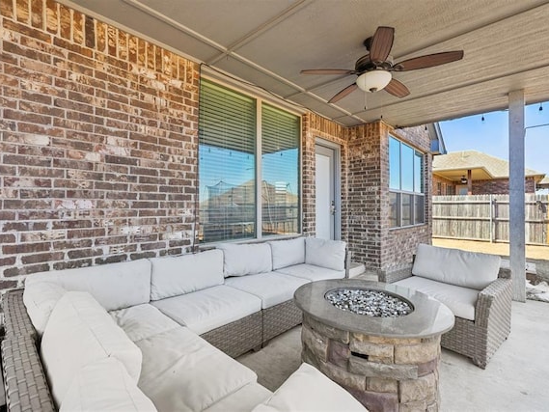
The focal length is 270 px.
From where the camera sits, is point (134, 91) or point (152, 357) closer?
point (152, 357)

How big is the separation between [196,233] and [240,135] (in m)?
1.51

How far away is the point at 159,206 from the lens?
108 inches

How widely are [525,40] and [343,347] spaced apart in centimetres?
325

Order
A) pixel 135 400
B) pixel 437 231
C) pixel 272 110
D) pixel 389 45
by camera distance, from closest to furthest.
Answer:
pixel 135 400 → pixel 389 45 → pixel 272 110 → pixel 437 231

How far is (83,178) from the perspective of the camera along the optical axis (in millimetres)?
2239

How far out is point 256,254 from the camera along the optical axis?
318cm

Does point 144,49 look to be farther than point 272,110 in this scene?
No

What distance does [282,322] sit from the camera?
2.59 metres

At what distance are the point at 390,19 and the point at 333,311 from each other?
239 centimetres

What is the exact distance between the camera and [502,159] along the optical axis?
12876 millimetres

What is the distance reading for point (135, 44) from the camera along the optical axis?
8.32ft

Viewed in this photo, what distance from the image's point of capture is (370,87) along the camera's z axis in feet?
8.62

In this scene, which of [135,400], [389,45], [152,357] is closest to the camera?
[135,400]

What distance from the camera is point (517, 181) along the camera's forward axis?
3.72 metres

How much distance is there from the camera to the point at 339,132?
17.4ft

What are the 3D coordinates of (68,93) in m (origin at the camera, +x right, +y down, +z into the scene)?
(-1.66, -0.91, 2.17)

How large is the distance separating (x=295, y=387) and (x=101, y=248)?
2249mm

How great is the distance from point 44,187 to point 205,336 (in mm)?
1670

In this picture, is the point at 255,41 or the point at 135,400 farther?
the point at 255,41

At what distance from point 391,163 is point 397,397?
4.91m

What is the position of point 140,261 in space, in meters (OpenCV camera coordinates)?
(-1.15, 0.48, 2.29)

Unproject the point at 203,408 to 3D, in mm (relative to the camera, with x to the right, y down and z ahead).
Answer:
(-290, 820, 1087)
